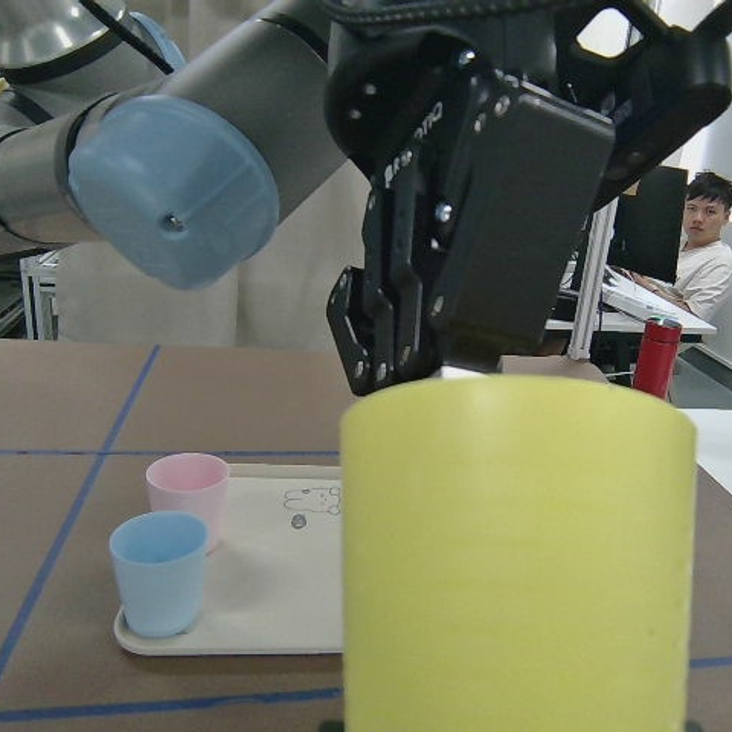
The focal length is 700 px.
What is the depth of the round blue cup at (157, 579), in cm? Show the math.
Actual size ≈ 10.4 cm
Edge pixels: (157, 511), (157, 636)
Size in pixels = 636 - 511 = 125 px
Distance from the camera = focal length · actual size / size in pixels = 700 · 10.4 / 125 = 58.2 cm
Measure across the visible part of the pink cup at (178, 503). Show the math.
Actual size ≈ 6.9 cm
Edge pixels: (150, 503), (224, 503)
Size in pixels = 224 - 150 = 74 px
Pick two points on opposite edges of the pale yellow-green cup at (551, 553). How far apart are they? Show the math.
Actual size ≈ 7.1 cm
Edge pixels: (345, 553), (691, 553)
Size in pixels = 691 - 345 = 346 px
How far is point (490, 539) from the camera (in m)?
0.128
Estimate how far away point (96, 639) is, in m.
0.587
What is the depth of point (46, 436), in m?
0.897
